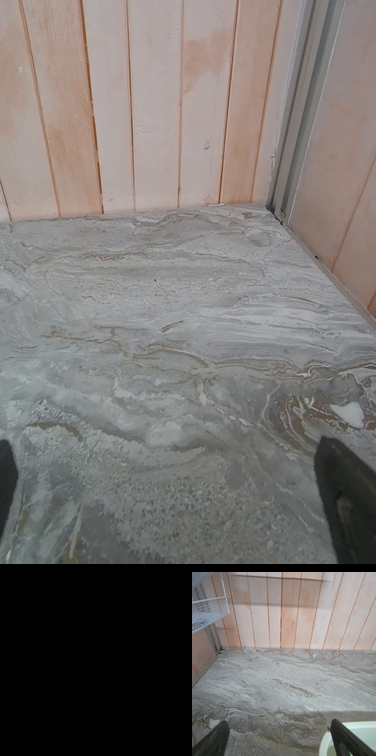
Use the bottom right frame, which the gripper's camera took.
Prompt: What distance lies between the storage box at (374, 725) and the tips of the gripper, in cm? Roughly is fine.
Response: 13 cm

